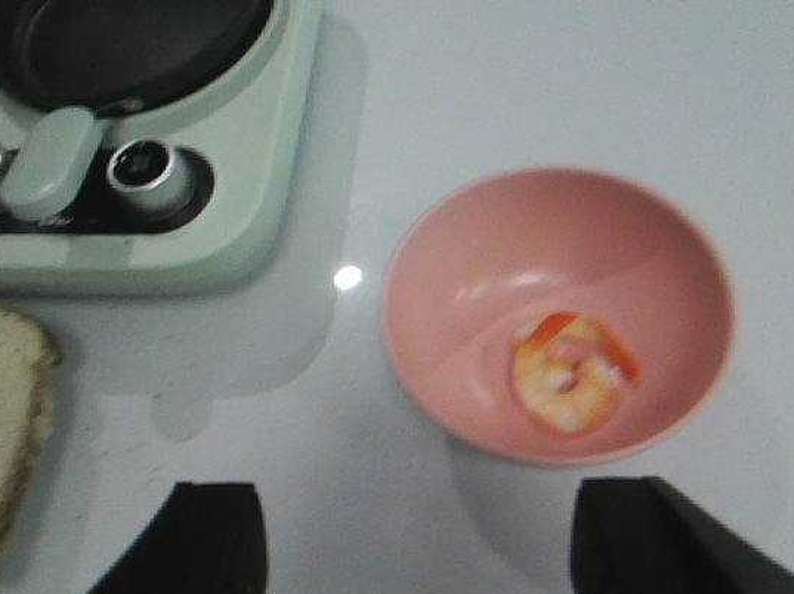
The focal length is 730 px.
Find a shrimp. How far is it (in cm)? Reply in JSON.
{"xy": [572, 368], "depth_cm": 31.4}
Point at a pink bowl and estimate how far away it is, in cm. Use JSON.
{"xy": [522, 244], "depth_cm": 32.9}
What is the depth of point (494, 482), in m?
0.315
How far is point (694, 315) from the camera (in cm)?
29.0
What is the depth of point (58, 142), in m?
0.308
